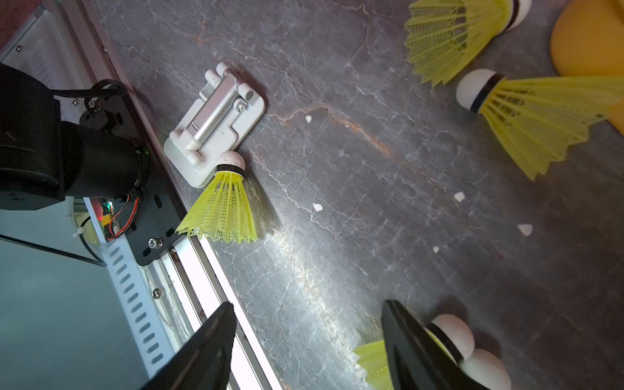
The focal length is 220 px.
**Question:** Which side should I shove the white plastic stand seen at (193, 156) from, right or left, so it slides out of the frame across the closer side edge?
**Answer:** right

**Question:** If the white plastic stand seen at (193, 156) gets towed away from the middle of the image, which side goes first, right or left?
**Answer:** left

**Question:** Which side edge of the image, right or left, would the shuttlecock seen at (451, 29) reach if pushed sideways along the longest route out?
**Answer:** left

